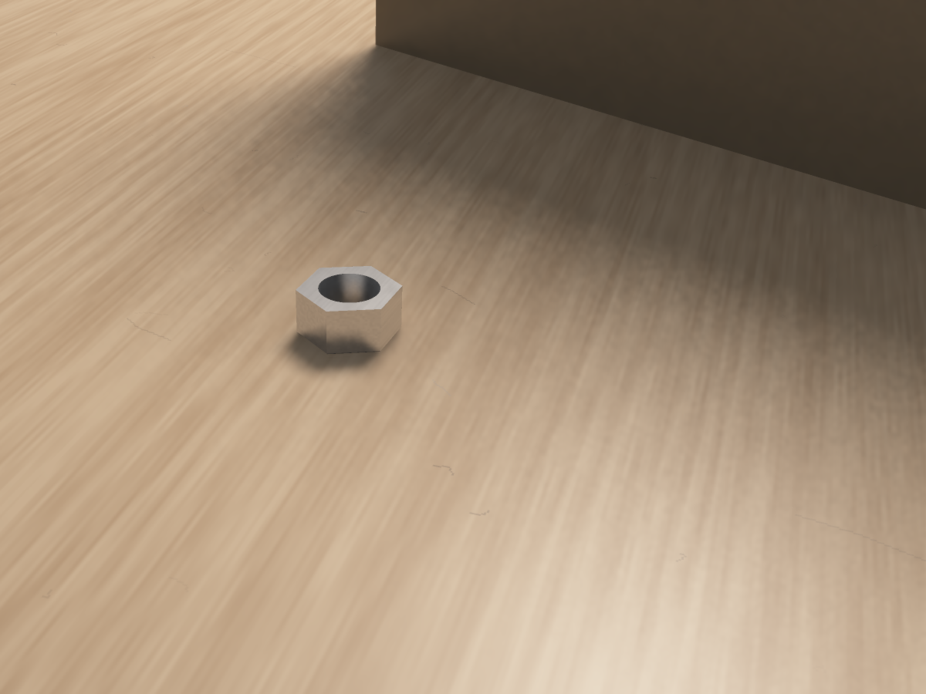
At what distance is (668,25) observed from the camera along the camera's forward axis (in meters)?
0.356

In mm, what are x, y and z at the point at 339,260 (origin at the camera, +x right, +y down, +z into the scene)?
(-29, -20, 286)

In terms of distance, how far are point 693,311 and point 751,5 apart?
113mm

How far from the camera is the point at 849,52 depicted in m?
0.325

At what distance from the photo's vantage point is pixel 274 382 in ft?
0.785

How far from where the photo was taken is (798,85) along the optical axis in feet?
1.108

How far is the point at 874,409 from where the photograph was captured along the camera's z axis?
0.790ft

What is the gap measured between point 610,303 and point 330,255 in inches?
2.65

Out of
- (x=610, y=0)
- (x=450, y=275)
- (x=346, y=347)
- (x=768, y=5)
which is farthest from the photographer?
(x=610, y=0)

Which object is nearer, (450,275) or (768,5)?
(450,275)

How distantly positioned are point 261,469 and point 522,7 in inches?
8.73

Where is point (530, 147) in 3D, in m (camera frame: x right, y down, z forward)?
(0.020, -0.058, 0.354)

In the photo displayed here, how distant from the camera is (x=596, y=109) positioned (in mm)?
383

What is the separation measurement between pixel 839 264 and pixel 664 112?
3.67 inches

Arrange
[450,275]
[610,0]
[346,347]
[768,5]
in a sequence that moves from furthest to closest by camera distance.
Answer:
1. [610,0]
2. [768,5]
3. [450,275]
4. [346,347]

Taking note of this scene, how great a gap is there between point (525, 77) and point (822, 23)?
4.06 inches

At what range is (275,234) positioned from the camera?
0.296 m

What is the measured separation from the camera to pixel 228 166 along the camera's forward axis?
0.331m

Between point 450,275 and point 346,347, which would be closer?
point 346,347

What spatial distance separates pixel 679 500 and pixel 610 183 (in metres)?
0.140

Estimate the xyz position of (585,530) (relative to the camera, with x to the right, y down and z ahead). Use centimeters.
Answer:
(2.1, 3.1, 20.4)

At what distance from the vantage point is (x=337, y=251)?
29.0cm

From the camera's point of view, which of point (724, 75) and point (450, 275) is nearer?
point (450, 275)
